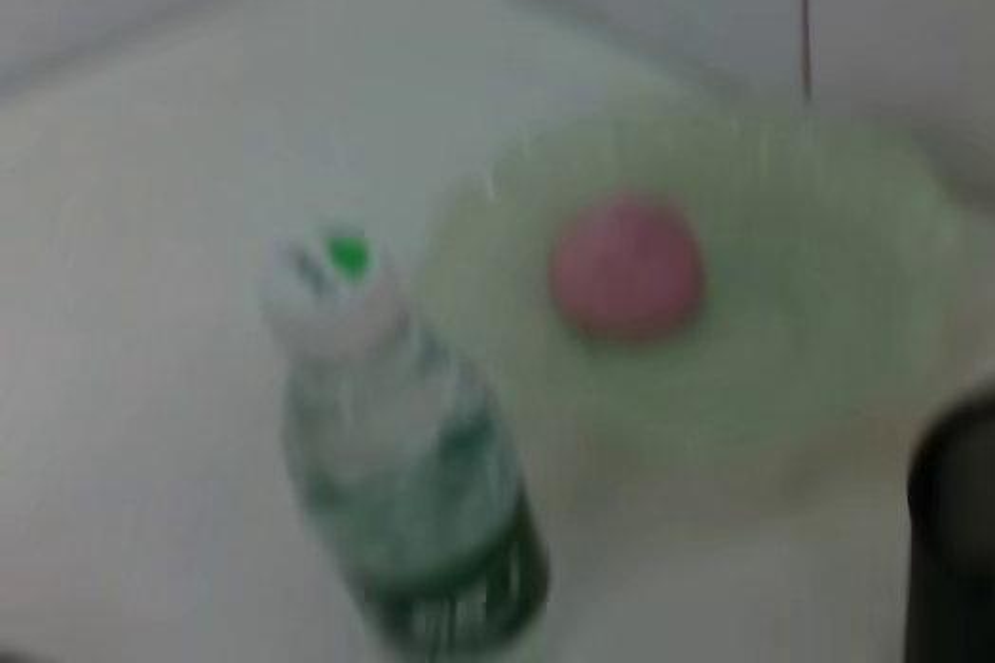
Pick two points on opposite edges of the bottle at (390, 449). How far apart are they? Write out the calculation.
Real size ≈ 5.7 cm
Edges: (294, 485), (499, 409)
Apparent size = √((499 - 294)² + (485 - 409)²) = 219 px
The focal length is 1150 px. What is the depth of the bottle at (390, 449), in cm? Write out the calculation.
Depth = focal length × real size / apparent size = 1150 × 5.7 / 219 = 29.9 cm
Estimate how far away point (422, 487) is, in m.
0.30
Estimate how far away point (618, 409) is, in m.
0.46
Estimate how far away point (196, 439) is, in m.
0.48
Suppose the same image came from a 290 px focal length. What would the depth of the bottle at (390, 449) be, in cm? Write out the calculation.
Depth = focal length × real size / apparent size = 290 × 5.7 / 219 = 7.5 cm
